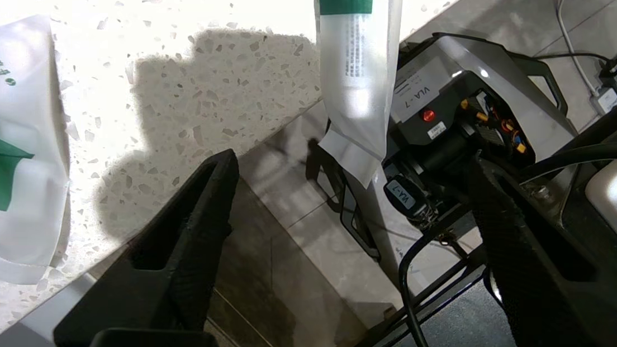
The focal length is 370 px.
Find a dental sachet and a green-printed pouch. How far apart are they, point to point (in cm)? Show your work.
Dental sachet: pixel (355, 61), depth ≈ 12.3 cm
Green-printed pouch: pixel (9, 145), depth ≈ 11.4 cm
Gap across the image ≈ 11.4 cm
Depth gap = 12.3 − 11.4 = 0.9 cm
Distance = √(gap across the image² + depth gap²) = √(11.4² + 0.9²) = 11.4 cm
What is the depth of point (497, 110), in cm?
89.8
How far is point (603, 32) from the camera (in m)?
1.060
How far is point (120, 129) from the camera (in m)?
0.136
